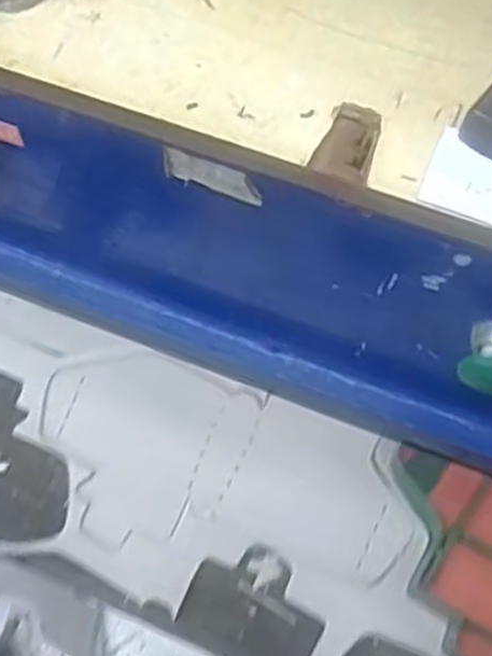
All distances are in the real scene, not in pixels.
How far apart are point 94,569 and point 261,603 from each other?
0.402 ft

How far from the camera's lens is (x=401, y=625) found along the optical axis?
1.948 ft

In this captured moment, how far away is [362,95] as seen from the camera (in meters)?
0.426

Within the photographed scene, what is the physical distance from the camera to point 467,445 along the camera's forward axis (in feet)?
1.812

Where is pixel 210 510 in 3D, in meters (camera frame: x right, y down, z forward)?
(-0.027, 0.136, 0.627)

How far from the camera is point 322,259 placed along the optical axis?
0.446 meters

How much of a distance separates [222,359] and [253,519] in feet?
0.428

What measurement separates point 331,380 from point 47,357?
247 mm

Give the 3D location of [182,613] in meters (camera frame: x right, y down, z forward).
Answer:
(-0.046, 0.203, 0.600)

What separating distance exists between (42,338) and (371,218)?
0.373 metres

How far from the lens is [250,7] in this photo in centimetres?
45.0

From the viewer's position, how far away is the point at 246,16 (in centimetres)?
44.8

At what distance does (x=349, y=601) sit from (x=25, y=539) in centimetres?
24.0

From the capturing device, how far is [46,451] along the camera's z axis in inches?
25.21

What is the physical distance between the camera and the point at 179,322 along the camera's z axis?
579mm

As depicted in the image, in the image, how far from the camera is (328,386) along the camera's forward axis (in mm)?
560

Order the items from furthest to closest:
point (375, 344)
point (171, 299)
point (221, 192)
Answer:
point (171, 299), point (375, 344), point (221, 192)

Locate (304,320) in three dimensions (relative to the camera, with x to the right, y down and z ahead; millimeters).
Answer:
(37, -5, 524)

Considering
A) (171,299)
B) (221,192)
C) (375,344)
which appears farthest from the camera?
(171,299)

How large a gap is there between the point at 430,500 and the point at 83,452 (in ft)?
0.861

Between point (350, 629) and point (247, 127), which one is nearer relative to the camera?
point (247, 127)

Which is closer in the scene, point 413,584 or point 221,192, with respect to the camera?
point 221,192

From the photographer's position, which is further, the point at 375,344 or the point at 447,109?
the point at 375,344
